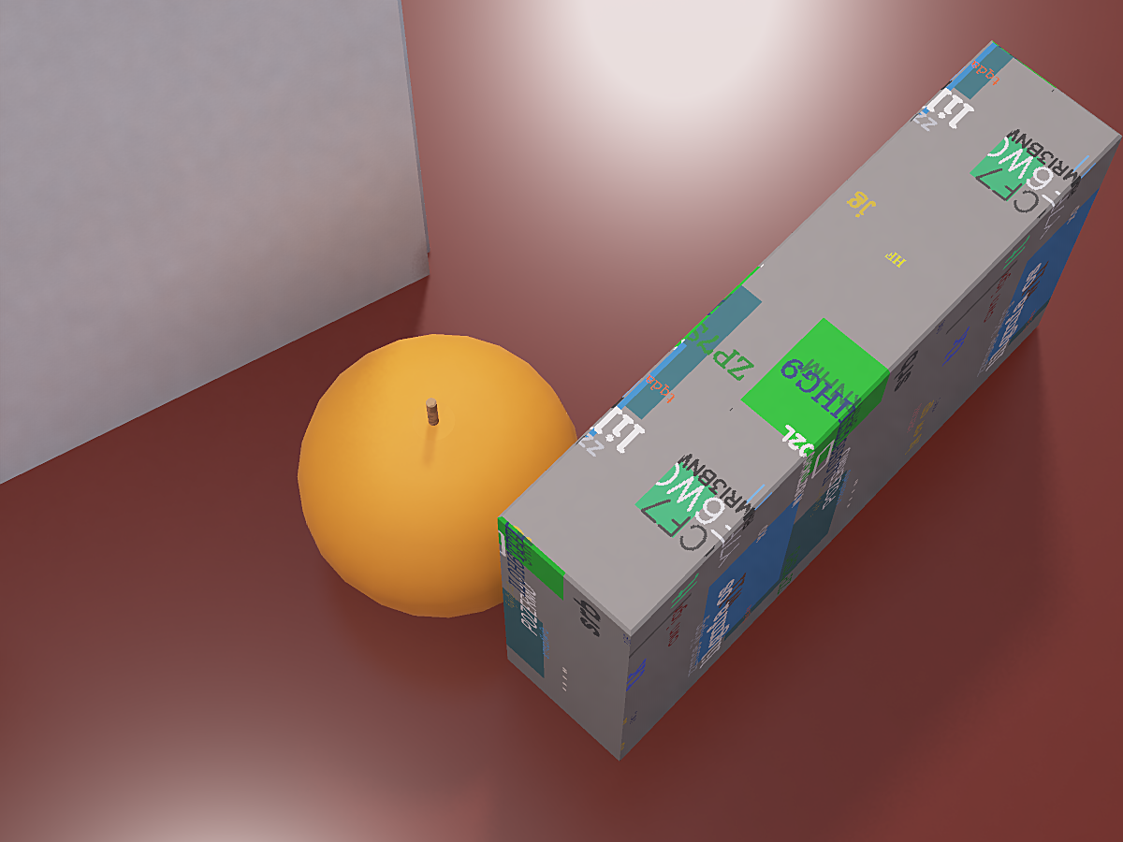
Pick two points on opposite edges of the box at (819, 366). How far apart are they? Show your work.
Real size ≈ 19.3 cm
Endpoints: (525, 674), (1074, 101)
Size in pixels = √((1074 - 525)² + (674 - 101)²) = 794 px
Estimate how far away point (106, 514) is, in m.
0.561
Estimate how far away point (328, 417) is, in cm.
51.1
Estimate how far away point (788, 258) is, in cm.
48.1
